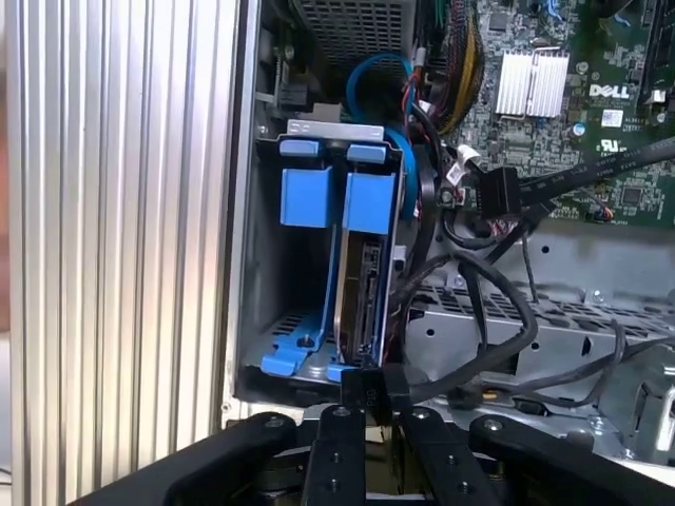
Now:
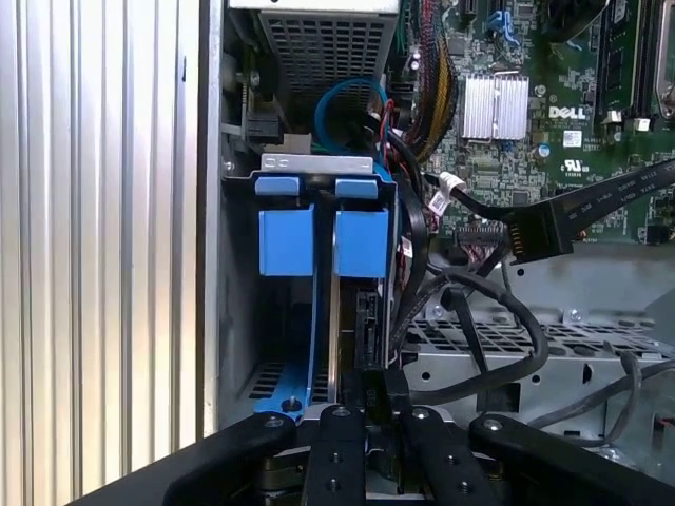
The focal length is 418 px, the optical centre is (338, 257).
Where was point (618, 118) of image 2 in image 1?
[661, 98]
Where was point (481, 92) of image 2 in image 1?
[518, 68]
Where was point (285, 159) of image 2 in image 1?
[307, 125]
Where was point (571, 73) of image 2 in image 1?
[618, 49]
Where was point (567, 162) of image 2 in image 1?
[604, 142]
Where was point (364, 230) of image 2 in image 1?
[372, 191]
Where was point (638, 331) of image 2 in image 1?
[660, 317]
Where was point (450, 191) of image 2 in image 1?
[465, 163]
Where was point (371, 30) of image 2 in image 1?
[391, 9]
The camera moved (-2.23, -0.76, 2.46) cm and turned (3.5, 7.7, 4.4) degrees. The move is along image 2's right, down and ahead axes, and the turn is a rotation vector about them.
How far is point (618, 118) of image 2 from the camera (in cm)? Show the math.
Same point in image 1: (661, 98)
Lens distortion: small
Corrected for the turn = (661, 98) rotated by (-3.5, -7.7, -4.4) degrees = (563, 119)
Disparity in x = 563 − 618 = -55 px
Pixels from centre = 563 − 338 = 225 px
Depth = (focal length × move right − pixels from centre × move ahead) ÷ disparity = (418 × (-2.23) − 225 × 2.46) ÷ (-55) = (-932.14 − 553.5) ÷ (-55) = -1485.64 ÷ (-55) = 27.0 cm
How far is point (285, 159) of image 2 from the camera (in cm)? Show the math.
Same point in image 1: (307, 125)
Lens distortion: small
Corrected for the turn = (307, 125) rotated by (-3.5, -7.7, -4.4) degrees = (241, 155)
Disparity in x = 241 − 285 = -44 px
Pixels from centre = 241 − 338 = -97 px
Depth = (focal length × move right − pixels from centre × move ahead) ÷ disparity = (418 × (-2.23) − (-97) × 2.46) ÷ (-44) = (-932.14 − (-238.62)) ÷ (-44) = -693.52 ÷ (-44) = 15.8 cm
